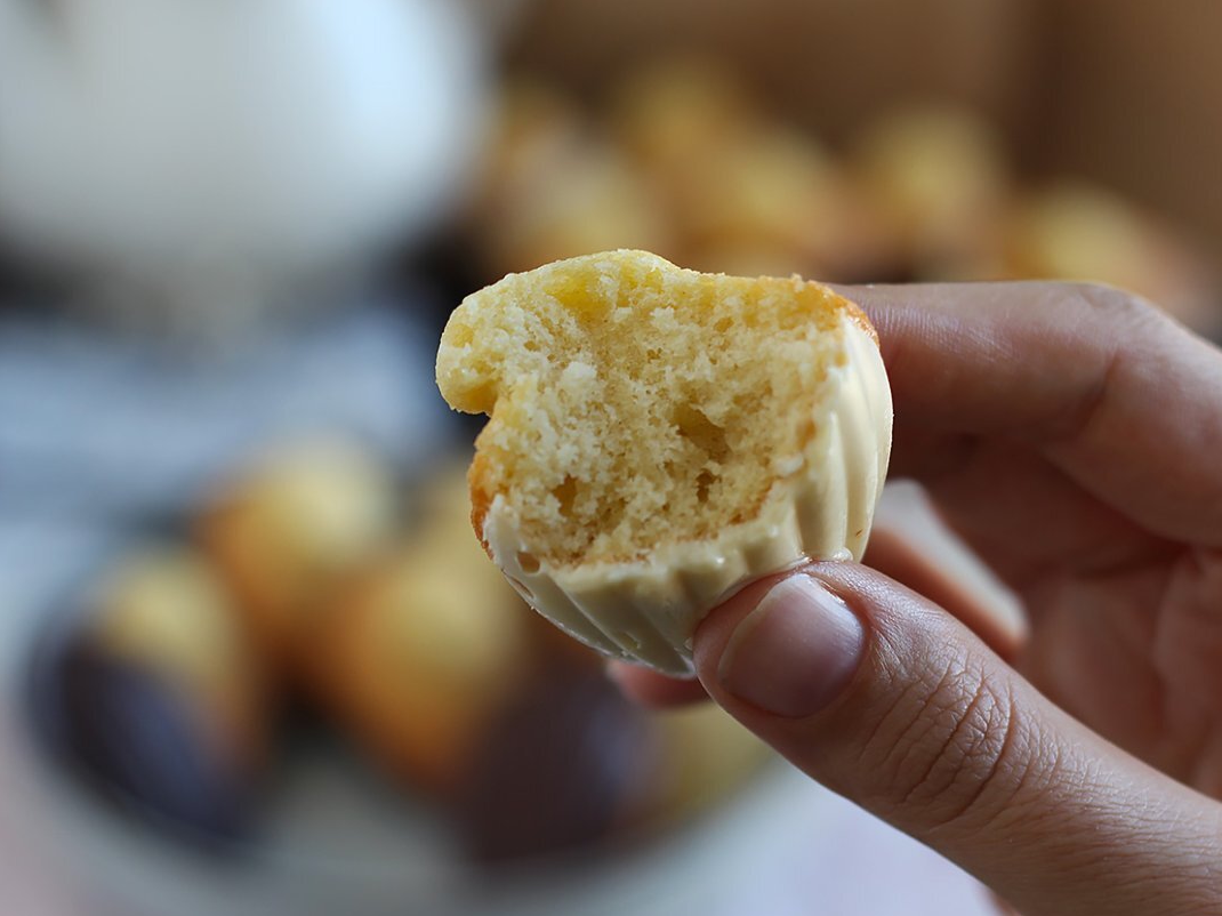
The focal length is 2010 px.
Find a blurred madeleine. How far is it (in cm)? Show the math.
Location: (299, 541)
Edge pixels: (262, 649), (340, 441)
Span in the image = sqrt((340 - 262)**2 + (649 - 441)**2) = 222 px
True span ~ 3.8 cm
Depth = focal length * true span / span in the image = 2010 * 3.8 / 222 = 34.4 cm
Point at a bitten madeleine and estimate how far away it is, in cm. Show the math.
Location: (662, 439)
Edge pixels: (477, 443), (889, 435)
Span in the image = sqrt((889 - 477)**2 + (443 - 435)**2) = 412 px
True span ~ 4.1 cm
Depth = focal length * true span / span in the image = 2010 * 4.1 / 412 = 20.0 cm
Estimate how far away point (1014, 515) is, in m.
0.260
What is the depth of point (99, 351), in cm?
40.1
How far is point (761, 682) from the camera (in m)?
0.194
